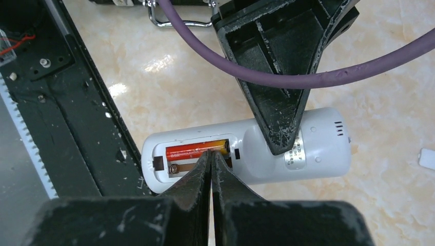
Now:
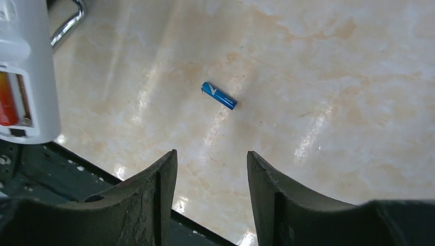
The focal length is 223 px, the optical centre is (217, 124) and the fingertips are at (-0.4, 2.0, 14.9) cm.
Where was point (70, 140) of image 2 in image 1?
[119, 89]
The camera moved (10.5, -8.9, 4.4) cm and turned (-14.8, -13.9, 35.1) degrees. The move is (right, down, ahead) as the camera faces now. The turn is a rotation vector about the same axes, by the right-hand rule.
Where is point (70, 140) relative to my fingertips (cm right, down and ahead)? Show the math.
In image 1: (119, 89)
Lens distortion: small
Without the rotation = (119, 89) rotated by (14.8, 13.9, -35.1) degrees = (154, 82)
Parallax in x = 154 - 70 = 84 px
Pixels from centre = 154 - 217 = -63 px
Depth = (focal length * move right - pixels from centre * move ahead) / parallax = (223 * 10.5 - (-63) * 4.4) / 84 = (2341.5 - (-277.2)) / 84 = 2618.7 / 84 = 31.2 cm
Right of the camera ~ -21.0 cm
Down from the camera ~ 2.2 cm
Offset = (right, down, depth) - fingertips = (-21.0, 2.2, 31.2) - (-0.4, 2.0, 14.9) = (-20.6, 0.2, 16.3) cm
Between the fingers? no
